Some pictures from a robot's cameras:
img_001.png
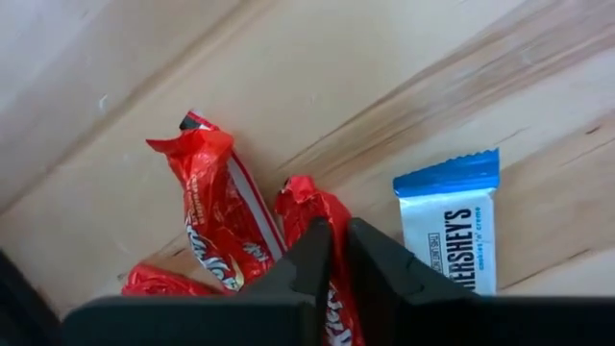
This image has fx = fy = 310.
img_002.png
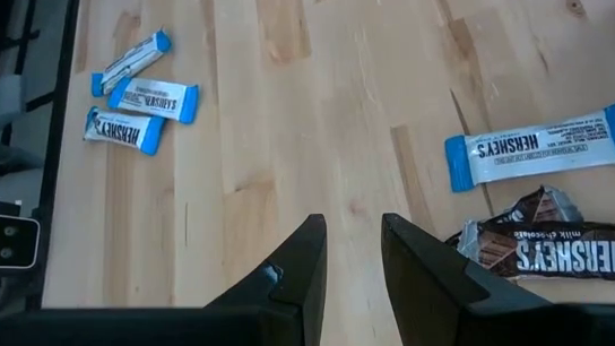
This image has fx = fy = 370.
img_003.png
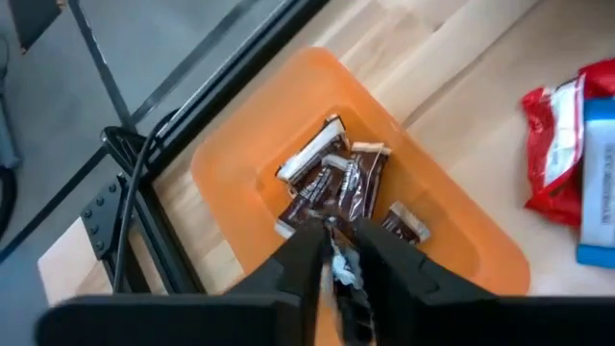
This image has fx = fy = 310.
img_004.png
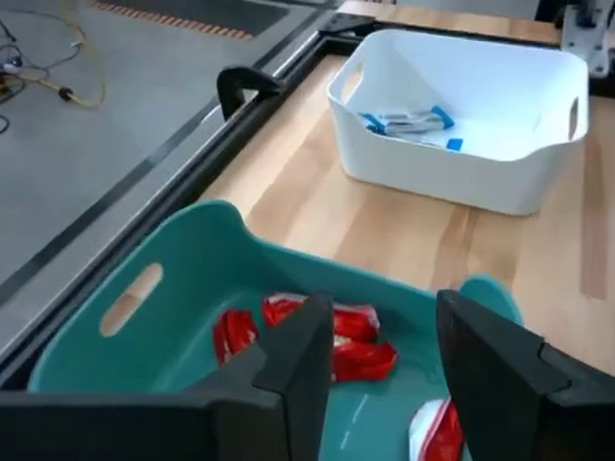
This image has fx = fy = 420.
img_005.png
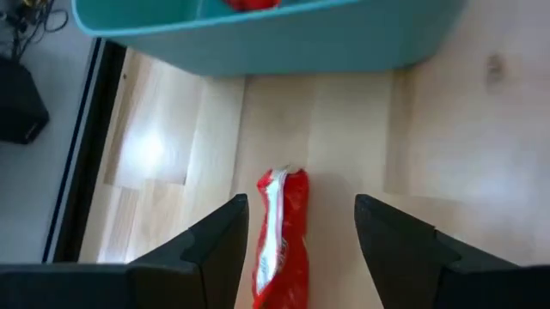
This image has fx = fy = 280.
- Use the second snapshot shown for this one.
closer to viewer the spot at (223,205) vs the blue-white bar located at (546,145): blue-white bar located at (546,145)
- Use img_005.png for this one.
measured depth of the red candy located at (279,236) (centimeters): 13.7
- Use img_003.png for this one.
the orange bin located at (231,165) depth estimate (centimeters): 25.0
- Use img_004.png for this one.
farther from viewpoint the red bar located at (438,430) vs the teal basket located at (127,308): teal basket
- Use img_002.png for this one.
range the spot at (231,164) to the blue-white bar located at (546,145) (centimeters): 20.9
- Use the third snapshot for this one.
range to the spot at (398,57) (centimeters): 24.9
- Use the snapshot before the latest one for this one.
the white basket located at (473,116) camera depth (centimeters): 40.3
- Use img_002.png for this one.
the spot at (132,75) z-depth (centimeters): 35.5
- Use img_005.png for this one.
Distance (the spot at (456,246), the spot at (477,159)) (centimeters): 8.8
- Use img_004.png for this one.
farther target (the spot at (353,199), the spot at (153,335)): spot at (353,199)
